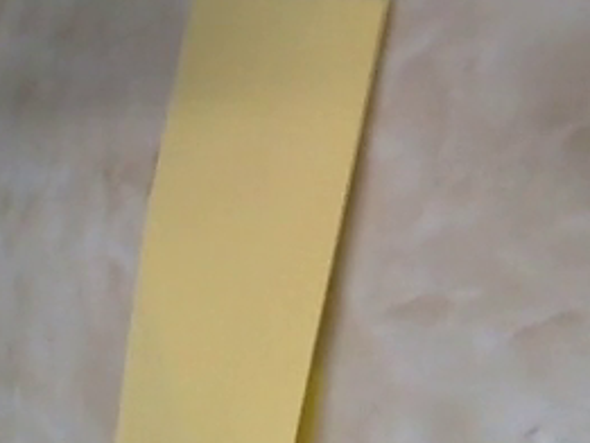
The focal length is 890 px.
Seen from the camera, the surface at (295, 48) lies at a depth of 26cm.
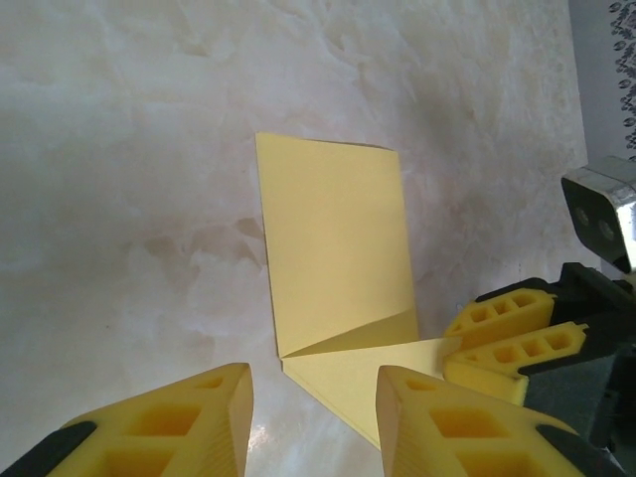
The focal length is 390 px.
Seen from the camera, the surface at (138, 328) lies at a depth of 12cm.
